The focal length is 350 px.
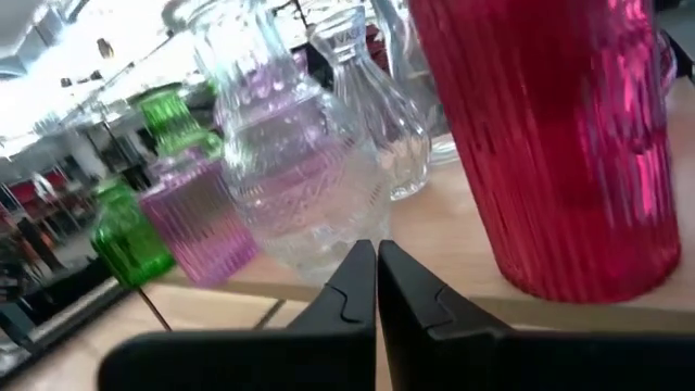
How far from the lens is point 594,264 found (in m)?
0.101

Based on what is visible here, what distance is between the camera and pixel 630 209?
95 millimetres

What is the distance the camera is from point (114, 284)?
0.784 m

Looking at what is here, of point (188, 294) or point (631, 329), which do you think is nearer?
point (631, 329)

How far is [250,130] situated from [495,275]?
0.116m

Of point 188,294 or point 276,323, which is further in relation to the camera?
point 188,294

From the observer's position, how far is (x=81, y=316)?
0.671 metres

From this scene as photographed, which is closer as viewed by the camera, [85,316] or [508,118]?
[508,118]

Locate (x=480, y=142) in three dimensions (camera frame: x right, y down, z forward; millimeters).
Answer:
(40, -15, 105)

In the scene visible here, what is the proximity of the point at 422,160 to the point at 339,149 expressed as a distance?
7.6 cm

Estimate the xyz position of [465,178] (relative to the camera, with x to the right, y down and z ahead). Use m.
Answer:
(0.073, -0.009, 0.216)

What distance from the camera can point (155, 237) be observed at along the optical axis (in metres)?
0.280

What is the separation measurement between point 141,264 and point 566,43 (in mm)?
305

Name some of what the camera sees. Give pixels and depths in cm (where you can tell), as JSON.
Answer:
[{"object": "red vase", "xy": [555, 141], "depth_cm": 9.2}, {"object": "clear vase", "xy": [292, 163]}]

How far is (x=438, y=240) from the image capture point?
6.58 inches

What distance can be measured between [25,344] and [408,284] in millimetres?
866

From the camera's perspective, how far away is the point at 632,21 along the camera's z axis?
0.271 ft

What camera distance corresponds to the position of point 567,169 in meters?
0.094
